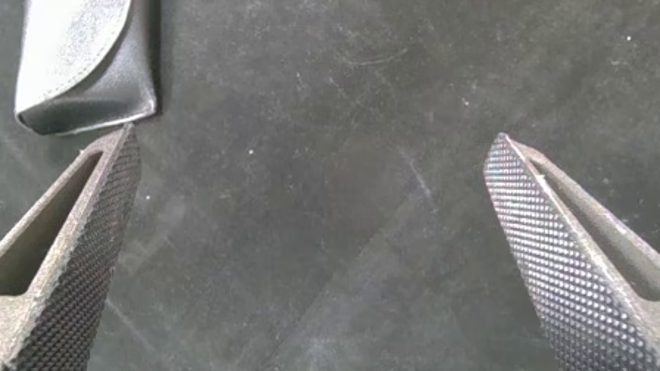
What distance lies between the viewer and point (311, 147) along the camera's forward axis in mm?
240

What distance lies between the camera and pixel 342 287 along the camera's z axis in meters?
0.231

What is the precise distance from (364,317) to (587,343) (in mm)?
148

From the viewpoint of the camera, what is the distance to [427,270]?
22.7 centimetres

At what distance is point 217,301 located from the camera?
236 millimetres

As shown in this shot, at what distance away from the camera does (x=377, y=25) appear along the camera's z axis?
24.3 centimetres

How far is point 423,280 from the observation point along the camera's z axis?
0.227 m

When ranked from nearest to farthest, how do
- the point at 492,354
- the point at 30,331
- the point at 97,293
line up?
the point at 30,331
the point at 97,293
the point at 492,354

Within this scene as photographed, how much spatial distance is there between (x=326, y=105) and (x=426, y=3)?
0.231ft

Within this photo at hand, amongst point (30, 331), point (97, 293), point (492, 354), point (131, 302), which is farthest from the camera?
point (131, 302)

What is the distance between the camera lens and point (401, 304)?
0.227 m

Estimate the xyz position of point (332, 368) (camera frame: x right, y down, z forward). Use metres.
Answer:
(0.000, 0.085, 0.227)

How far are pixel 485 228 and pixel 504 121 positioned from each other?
0.167 ft

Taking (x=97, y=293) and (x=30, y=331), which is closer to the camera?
(x=30, y=331)

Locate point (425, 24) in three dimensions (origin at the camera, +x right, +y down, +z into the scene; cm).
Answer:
(4.6, -8.0, 24.0)

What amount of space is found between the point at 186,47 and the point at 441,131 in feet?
0.464

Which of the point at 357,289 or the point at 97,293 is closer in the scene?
the point at 97,293

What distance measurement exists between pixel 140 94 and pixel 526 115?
0.193 m

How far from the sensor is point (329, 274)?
0.232m

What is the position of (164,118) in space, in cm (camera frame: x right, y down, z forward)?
(-9.0, -3.6, 25.1)

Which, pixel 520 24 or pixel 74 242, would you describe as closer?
pixel 74 242

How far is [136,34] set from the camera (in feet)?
0.787

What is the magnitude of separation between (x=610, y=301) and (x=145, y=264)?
216mm
